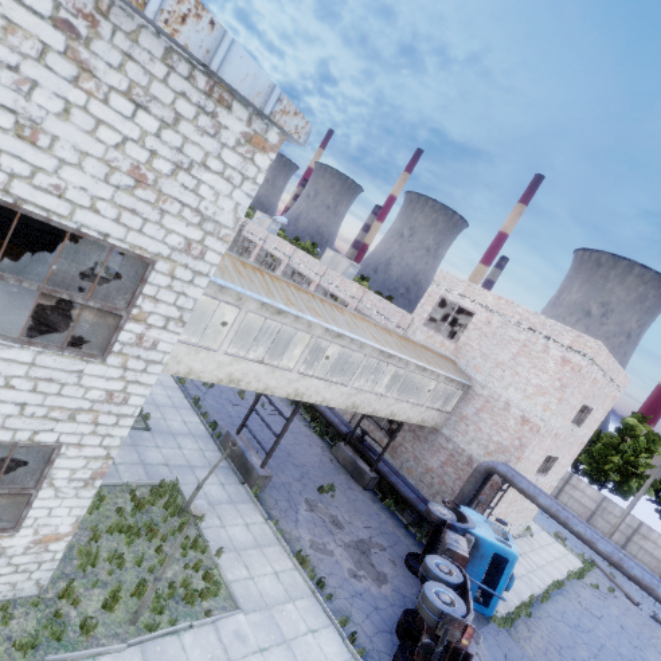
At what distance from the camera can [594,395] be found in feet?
82.1

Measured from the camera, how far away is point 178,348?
456 inches

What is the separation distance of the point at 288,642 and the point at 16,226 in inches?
593

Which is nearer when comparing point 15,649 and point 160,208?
point 160,208

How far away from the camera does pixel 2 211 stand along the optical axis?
1296 centimetres

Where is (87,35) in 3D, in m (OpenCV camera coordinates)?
(-3.22, -3.92, 5.37)

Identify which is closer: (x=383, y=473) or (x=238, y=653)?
(x=238, y=653)

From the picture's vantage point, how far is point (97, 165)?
6.14 meters

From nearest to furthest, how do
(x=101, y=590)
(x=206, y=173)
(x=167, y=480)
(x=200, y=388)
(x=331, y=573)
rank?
(x=206, y=173)
(x=101, y=590)
(x=167, y=480)
(x=331, y=573)
(x=200, y=388)

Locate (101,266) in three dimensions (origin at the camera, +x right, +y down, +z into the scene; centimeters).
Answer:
(-1845, -517, 3324)

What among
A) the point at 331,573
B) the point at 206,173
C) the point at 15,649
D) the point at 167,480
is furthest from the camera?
the point at 331,573

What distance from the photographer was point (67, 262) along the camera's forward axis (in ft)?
43.3

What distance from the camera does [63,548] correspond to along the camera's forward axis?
9078 mm

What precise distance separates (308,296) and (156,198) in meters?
8.79

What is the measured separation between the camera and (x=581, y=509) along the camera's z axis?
41.2m

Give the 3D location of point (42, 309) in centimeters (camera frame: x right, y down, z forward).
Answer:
(-742, -55, 1058)

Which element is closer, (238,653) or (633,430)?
(238,653)

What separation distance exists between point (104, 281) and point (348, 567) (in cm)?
1334

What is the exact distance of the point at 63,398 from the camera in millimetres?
7505

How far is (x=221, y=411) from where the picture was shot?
2207cm

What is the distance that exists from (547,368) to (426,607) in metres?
13.9

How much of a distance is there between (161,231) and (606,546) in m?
19.6

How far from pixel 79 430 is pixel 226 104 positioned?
6.54 m
